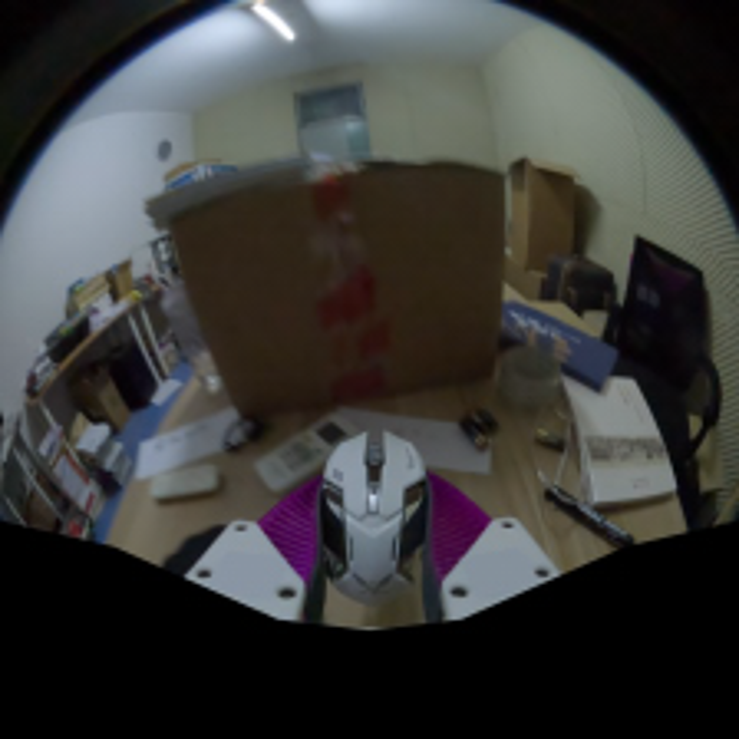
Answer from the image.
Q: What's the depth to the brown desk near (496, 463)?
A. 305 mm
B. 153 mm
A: A.
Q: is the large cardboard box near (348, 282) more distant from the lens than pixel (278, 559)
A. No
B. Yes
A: B.
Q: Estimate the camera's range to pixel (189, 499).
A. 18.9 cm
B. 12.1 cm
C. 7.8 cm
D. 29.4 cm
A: D.
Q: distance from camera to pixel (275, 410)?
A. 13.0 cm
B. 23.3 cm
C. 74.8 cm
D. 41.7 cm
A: D.
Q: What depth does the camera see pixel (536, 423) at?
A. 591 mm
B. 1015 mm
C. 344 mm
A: C.
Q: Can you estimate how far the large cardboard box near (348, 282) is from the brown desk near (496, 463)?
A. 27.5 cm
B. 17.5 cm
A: A.
